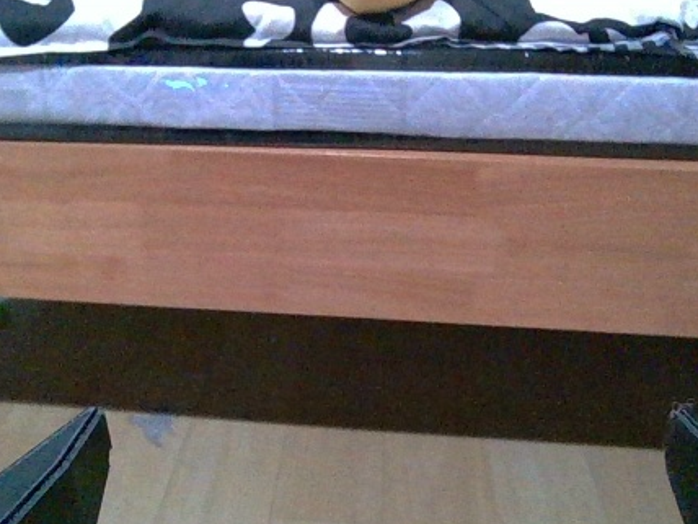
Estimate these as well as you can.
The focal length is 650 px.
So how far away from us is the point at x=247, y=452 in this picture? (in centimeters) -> 82.7cm.
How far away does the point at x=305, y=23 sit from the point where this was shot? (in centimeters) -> 55.8cm.
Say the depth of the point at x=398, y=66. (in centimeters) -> 54.8cm.
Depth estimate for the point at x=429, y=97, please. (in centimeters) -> 55.2cm.
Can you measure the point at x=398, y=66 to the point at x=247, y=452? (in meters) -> 0.525m.
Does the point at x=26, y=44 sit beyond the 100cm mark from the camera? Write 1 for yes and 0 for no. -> 0
